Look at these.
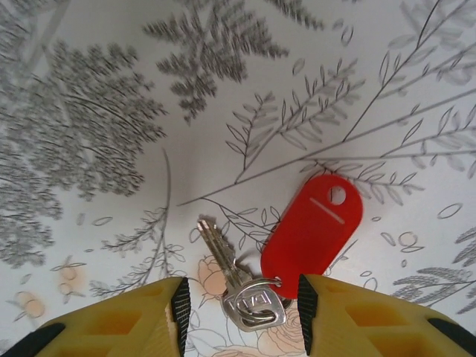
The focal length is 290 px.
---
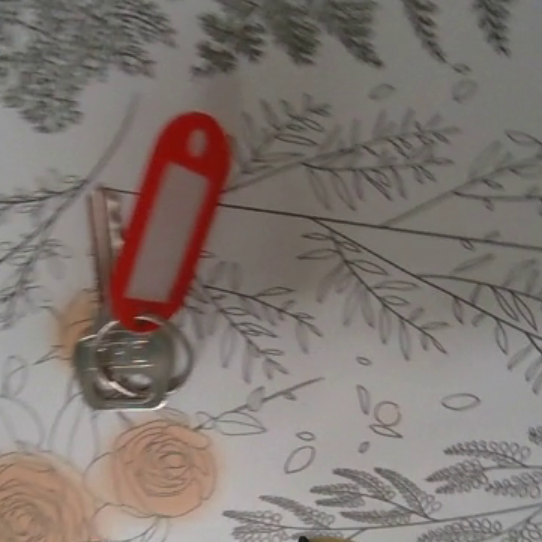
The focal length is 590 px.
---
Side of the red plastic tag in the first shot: right.
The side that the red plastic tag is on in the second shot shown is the left.
